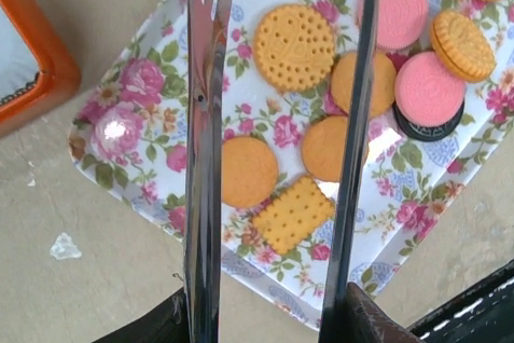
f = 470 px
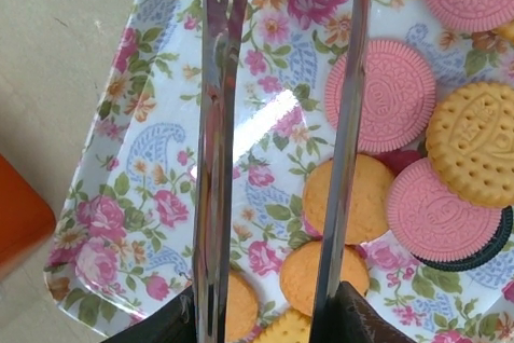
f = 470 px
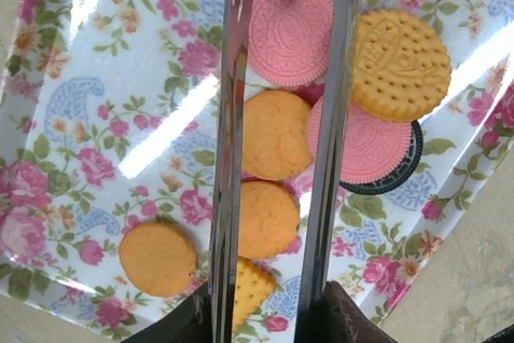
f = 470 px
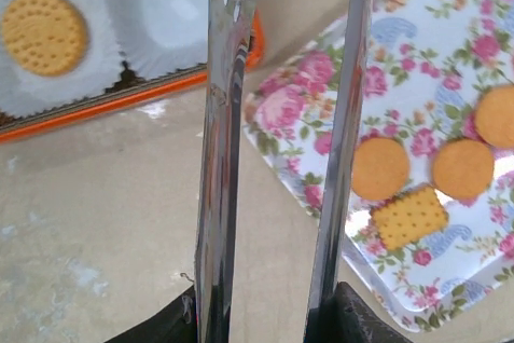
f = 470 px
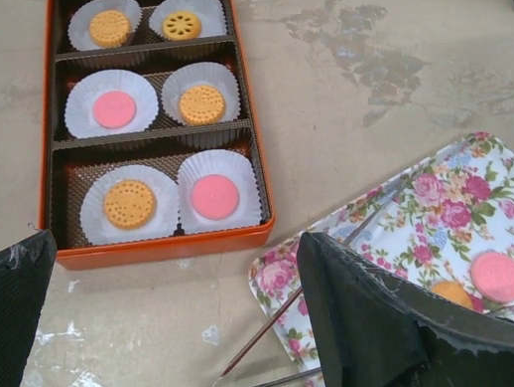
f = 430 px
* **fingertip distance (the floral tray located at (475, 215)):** 0.371 m
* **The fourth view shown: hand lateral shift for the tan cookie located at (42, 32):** Left by 0.146 m
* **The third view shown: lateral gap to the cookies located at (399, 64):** Right by 0.047 m
